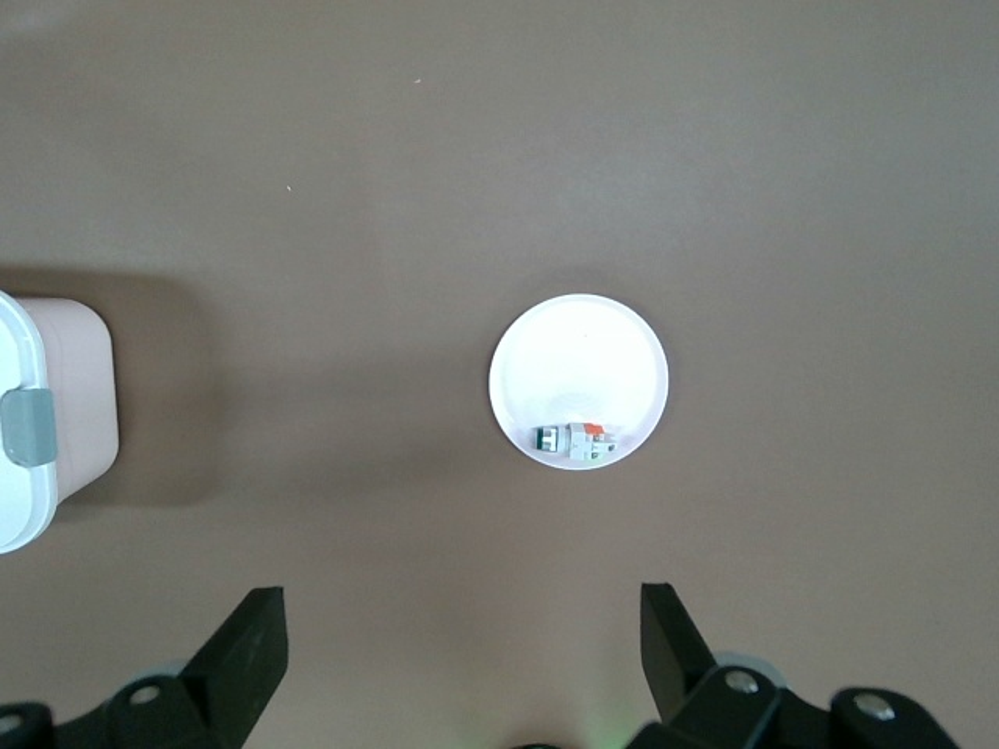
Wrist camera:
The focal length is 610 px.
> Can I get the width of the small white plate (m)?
0.185 metres
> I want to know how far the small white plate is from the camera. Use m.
0.634 metres
